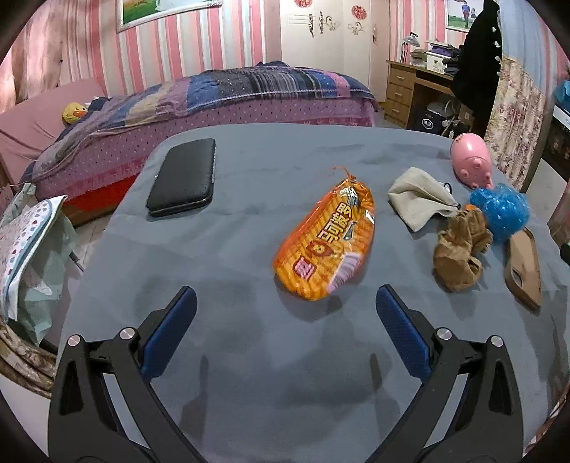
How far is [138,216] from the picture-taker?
0.713ft

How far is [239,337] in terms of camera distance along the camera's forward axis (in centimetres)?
12.9

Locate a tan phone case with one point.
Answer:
[524,267]

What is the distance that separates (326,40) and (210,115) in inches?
80.93

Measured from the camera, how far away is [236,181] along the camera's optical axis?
252mm

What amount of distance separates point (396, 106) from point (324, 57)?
100.0 centimetres

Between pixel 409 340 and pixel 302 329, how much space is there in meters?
0.078

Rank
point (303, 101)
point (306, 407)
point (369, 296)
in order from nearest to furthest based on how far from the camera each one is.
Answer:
point (306, 407)
point (369, 296)
point (303, 101)

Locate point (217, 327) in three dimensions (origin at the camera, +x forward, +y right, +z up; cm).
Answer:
(13.3, -4.5, -6.8)

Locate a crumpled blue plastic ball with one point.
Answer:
(501, 212)

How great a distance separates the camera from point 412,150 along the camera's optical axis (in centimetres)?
30.2

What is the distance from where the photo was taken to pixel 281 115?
38.80 inches

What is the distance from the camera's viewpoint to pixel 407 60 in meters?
1.771

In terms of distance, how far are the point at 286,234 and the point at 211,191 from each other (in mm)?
101

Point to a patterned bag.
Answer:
(25, 249)

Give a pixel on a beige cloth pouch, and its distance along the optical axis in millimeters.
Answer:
(417, 199), 204 millimeters

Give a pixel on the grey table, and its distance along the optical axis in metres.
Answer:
(249,374), 0.111 metres

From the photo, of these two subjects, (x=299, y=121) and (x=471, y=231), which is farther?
(x=299, y=121)

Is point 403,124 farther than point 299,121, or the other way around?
point 403,124

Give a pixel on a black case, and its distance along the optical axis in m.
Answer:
[184, 178], 0.239 m

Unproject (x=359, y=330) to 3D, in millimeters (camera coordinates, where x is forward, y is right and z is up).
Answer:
(130, 50, -69)

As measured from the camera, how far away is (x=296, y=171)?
0.261m

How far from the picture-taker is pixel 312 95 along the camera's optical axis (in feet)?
3.142
